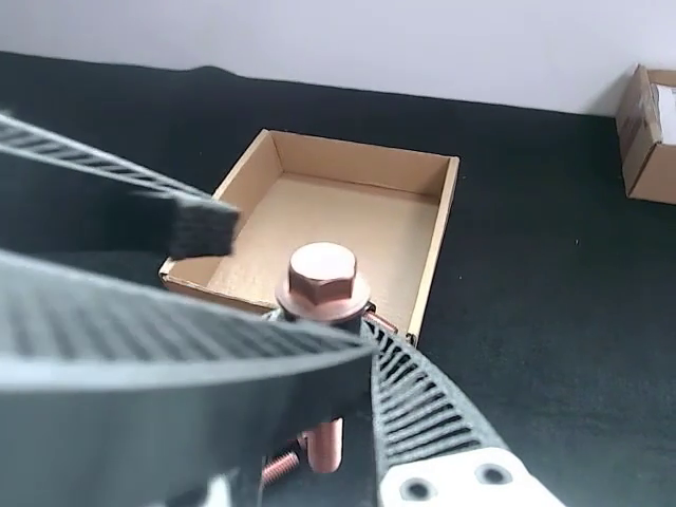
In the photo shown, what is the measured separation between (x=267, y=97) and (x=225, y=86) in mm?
57

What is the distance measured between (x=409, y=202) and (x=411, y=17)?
0.18 m

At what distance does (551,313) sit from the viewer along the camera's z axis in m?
0.30

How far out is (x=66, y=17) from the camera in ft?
1.81

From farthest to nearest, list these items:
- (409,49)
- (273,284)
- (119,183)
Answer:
(409,49), (273,284), (119,183)

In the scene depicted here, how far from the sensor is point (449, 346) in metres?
0.29

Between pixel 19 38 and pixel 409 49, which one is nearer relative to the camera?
pixel 409 49

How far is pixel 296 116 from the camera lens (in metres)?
0.47

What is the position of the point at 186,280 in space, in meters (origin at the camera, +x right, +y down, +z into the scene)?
(-0.106, 0.017, 0.309)

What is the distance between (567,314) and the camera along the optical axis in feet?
0.98

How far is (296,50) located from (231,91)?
8.3 cm

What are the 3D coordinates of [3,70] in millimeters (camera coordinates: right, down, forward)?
(-426, -227, 583)

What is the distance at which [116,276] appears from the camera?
13.57 inches

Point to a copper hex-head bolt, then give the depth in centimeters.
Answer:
(322, 278), 10.9 centimeters

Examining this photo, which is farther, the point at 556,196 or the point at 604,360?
the point at 556,196

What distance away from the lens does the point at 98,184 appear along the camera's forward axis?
93mm

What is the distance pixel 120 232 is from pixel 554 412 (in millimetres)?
241

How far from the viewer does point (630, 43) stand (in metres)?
0.40
